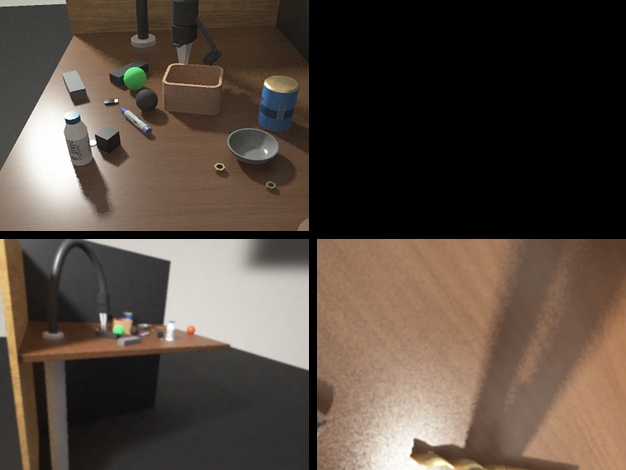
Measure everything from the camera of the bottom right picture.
the surface at (601,346) to the surface at (468,356) straight line: 3.6 centimeters
the surface at (474,407) to the surface at (505,421) straight line: 1.1 centimeters
the surface at (535,464) to the surface at (501,268) straight line: 6.4 centimeters
further back: the surface at (535,464) or the surface at (501,268): the surface at (535,464)
